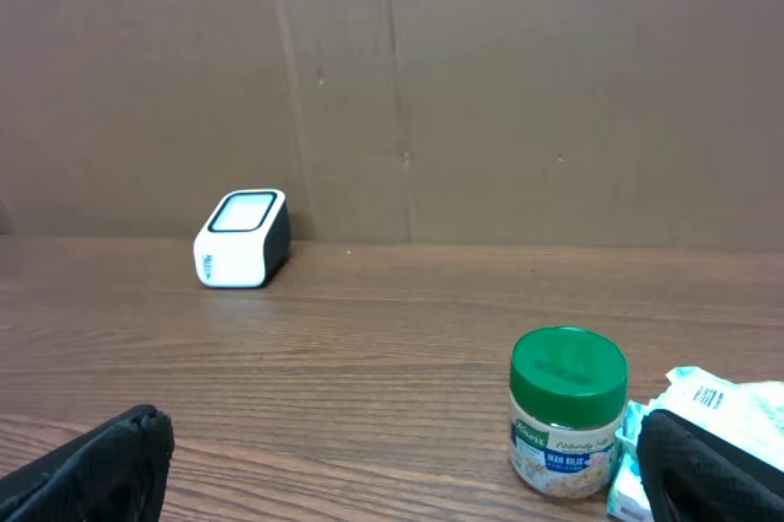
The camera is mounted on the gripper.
Q: Along the gripper's pointing direction, how far is the fingertip plane from the printed black barcode near (710, 398)? Round it. Tell me briefly.
A: 14 cm along the approach axis.
Q: Left or right of the gripper: the printed black barcode near (710, 398)? Tell me briefly.
A: I'd say right.
